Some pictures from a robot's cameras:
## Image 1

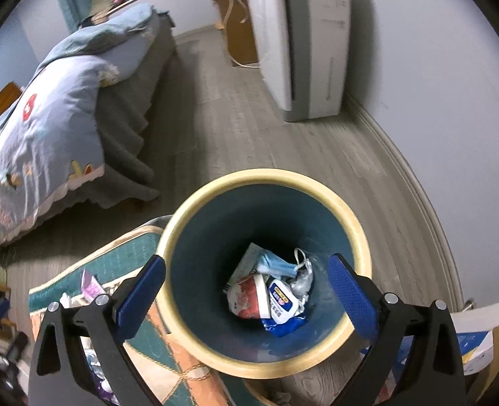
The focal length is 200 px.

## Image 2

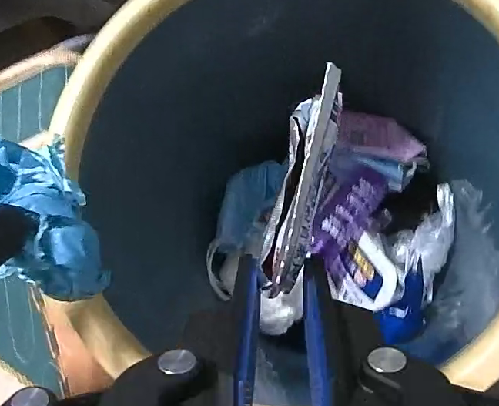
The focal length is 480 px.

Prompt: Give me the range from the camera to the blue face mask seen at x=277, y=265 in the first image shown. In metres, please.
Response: 0.379 m

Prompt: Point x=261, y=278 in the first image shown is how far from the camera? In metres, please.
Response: 0.376 m

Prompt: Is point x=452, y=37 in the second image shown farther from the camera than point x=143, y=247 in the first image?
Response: no

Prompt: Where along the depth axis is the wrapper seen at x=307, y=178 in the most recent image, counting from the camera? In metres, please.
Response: 0.134 m

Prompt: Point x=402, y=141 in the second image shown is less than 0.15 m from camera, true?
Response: no

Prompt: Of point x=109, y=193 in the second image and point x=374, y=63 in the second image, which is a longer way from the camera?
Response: point x=374, y=63 in the second image

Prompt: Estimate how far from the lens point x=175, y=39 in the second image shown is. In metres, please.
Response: 0.266 m

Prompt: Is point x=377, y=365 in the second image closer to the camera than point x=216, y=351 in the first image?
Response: yes

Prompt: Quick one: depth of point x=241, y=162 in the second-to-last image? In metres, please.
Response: 0.638 m

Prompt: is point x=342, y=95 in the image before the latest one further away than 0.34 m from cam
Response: yes

